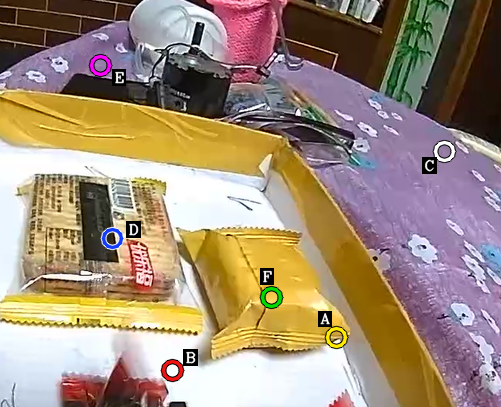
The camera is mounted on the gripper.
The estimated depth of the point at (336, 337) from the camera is 0.200 m.
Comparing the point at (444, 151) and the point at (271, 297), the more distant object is the point at (444, 151).
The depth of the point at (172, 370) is 0.173 m.
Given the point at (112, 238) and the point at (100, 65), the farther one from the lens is the point at (100, 65).
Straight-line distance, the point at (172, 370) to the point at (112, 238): 0.063 m.
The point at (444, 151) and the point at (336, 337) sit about 0.491 m from each other.
